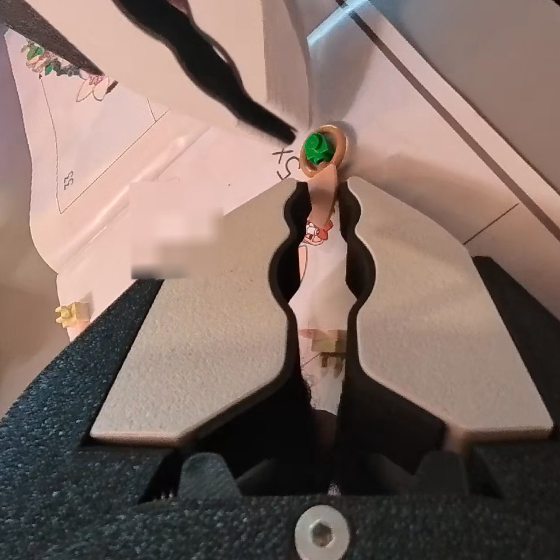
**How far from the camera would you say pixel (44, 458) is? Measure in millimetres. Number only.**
69

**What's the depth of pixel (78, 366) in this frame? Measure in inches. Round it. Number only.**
3

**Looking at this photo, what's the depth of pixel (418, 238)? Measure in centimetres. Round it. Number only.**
10

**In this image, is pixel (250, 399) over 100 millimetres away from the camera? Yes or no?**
no

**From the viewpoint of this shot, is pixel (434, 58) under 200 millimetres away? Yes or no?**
yes

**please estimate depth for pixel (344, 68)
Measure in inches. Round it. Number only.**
6

